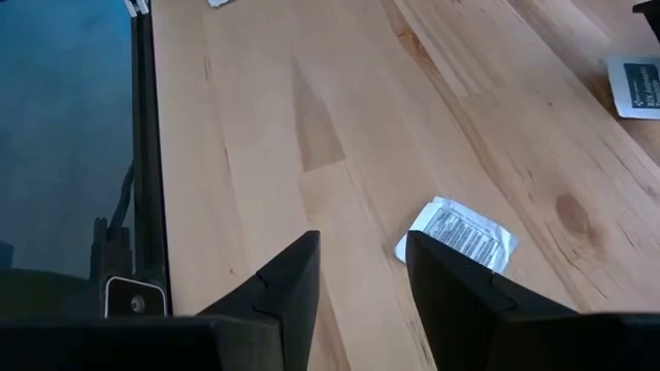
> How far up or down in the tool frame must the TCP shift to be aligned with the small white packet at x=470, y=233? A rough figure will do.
41mm down.
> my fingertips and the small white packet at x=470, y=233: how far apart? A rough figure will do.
Approximately 116mm.
